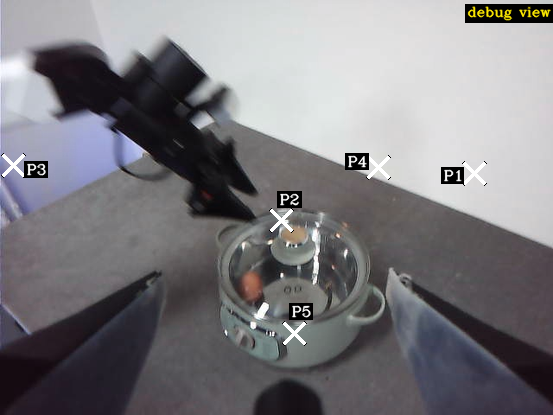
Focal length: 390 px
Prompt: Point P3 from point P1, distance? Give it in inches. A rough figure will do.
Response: 57

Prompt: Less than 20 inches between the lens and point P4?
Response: No

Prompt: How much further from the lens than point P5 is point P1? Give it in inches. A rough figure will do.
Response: 12

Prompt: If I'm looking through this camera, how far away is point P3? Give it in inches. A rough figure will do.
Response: 53

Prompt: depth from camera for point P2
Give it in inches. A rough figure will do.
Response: 27

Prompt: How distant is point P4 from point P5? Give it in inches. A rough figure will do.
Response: 23

